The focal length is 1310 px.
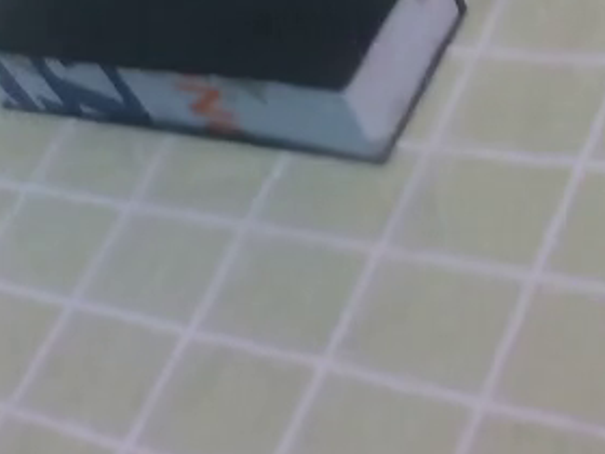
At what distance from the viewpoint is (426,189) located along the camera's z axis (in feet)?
1.314

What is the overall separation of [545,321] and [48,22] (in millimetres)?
209

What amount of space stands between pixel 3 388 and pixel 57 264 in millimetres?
46

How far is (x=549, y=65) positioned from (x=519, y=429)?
126 millimetres

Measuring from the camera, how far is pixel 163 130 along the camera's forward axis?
45.4cm

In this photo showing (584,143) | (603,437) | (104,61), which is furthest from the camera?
(104,61)

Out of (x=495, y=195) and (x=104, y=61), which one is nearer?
(x=495, y=195)

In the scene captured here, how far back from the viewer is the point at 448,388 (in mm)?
358

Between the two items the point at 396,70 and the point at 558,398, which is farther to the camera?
the point at 396,70

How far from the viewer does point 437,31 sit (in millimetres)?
426

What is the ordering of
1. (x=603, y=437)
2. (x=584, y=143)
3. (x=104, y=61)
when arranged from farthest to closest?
(x=104, y=61) > (x=584, y=143) > (x=603, y=437)

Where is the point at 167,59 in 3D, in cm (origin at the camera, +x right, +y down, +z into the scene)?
(-4.4, -5.5, 42.3)

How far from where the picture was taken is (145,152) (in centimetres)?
45.2

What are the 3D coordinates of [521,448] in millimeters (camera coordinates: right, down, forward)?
(56, 56, 340)

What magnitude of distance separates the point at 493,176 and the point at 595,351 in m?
0.069

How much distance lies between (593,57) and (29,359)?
200 millimetres

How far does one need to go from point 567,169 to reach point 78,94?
0.575ft

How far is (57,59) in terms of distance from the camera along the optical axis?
0.444 m

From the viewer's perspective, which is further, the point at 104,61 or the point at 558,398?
the point at 104,61

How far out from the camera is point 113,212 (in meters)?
0.440

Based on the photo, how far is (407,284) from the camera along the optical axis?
381 millimetres

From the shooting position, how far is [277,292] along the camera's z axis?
1.294 feet

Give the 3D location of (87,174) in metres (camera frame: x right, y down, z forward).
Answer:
(-0.076, -0.019, 0.457)
